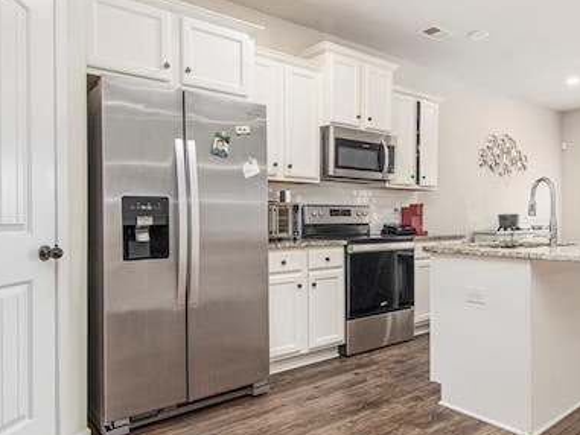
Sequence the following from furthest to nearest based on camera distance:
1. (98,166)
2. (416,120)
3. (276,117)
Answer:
(416,120) > (276,117) > (98,166)

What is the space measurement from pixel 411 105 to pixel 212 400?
3265 mm

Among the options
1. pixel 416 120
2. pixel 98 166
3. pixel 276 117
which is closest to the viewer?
pixel 98 166

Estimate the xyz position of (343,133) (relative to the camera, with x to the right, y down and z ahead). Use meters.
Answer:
(0.46, -0.69, 4.00)

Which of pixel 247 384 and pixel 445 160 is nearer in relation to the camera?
pixel 247 384

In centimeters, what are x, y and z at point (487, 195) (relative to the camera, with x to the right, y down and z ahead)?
(251, -28, 583)

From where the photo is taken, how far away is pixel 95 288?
8.42ft

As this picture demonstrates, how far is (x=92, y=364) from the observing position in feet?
8.57

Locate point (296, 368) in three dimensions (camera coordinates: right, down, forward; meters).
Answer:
(0.05, 1.10, 3.46)

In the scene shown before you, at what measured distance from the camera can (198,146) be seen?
2.75 m

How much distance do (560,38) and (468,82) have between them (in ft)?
4.90

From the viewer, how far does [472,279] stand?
2.48 meters

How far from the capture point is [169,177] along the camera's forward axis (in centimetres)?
264

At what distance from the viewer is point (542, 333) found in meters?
2.26

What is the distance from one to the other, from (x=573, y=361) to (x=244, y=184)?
7.01 ft

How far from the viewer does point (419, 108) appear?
470 cm

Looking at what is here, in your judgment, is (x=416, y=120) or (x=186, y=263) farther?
(x=416, y=120)

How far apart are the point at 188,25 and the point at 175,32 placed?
0.09 m

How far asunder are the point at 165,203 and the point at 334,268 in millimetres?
1469

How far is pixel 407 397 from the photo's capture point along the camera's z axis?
2.79m

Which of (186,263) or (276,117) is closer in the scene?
(186,263)

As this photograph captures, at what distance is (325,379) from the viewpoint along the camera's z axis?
10.5ft

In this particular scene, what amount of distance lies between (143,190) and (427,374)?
2.16 meters
